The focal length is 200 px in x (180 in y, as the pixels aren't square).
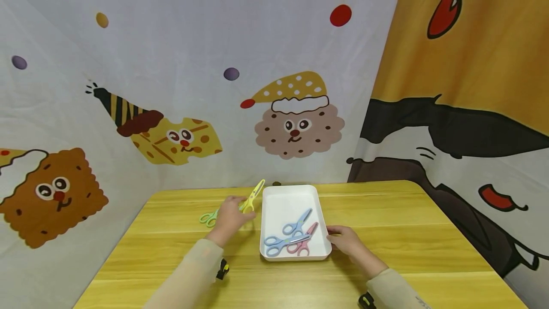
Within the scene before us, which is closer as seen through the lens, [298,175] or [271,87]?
[271,87]

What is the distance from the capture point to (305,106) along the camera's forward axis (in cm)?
55.7

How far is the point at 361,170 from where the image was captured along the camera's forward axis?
2.439 ft

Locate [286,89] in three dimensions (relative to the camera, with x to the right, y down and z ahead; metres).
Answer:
(0.035, -0.187, 0.517)

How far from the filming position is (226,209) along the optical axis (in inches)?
19.92

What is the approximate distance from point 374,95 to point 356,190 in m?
0.379

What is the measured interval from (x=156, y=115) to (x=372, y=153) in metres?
0.686

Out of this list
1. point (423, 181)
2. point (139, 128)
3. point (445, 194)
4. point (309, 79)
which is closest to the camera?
point (309, 79)

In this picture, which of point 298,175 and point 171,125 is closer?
point 171,125

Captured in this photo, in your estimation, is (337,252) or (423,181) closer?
(337,252)

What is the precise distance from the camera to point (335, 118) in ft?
1.906

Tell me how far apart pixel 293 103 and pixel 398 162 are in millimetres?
476

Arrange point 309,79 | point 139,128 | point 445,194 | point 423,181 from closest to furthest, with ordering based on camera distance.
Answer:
point 309,79, point 139,128, point 445,194, point 423,181

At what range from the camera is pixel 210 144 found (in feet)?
2.063

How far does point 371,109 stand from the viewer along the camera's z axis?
22.55 inches

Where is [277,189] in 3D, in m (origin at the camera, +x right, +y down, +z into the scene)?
(0.015, 0.137, 0.725)

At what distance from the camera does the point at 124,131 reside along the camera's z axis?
0.590 metres

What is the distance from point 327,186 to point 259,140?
1.118 feet

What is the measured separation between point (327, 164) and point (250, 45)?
47.4 cm

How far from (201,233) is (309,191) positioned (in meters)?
0.380

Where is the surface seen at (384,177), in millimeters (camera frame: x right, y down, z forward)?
(427, 97, 769)

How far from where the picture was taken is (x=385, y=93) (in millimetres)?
542

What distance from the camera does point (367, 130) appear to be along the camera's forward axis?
610mm
